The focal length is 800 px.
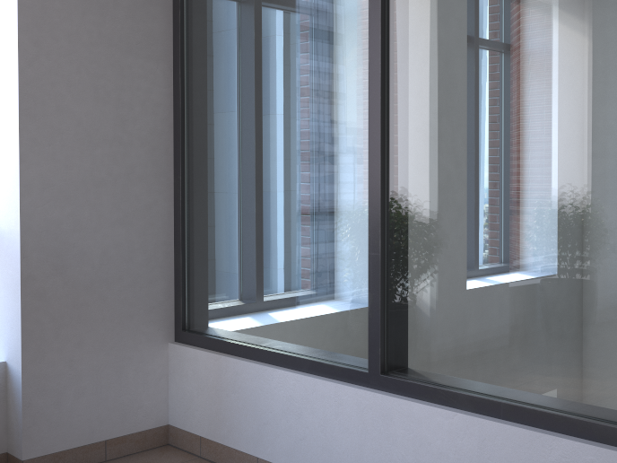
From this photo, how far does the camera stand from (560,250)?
247cm

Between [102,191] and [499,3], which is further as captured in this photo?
[102,191]

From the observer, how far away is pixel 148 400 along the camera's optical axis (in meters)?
3.80

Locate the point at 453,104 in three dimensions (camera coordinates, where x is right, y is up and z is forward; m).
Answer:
(0.49, 0.43, 2.73)

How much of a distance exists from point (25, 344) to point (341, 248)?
1405mm

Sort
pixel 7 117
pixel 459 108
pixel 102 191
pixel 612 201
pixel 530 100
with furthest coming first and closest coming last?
pixel 102 191 → pixel 7 117 → pixel 459 108 → pixel 530 100 → pixel 612 201

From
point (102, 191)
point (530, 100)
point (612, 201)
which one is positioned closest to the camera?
point (612, 201)

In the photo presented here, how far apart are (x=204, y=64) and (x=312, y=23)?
708mm

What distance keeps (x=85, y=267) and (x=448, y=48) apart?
6.09 ft

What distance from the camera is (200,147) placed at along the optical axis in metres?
3.73

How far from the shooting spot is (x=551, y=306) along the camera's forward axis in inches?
98.6

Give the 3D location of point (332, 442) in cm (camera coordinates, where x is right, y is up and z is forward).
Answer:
(9, -82, 311)

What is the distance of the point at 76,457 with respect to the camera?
3536 mm

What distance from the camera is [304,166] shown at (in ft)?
10.7

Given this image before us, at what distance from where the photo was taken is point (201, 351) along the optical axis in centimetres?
368

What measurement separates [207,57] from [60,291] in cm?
125

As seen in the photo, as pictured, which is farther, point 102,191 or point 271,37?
point 102,191

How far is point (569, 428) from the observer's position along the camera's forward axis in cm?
245

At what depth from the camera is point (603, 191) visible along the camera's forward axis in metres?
2.37

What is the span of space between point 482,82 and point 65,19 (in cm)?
185

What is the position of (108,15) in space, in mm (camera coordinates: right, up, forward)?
(-905, 979, 3555)

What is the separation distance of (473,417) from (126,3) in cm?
237

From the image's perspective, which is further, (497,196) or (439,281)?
(439,281)
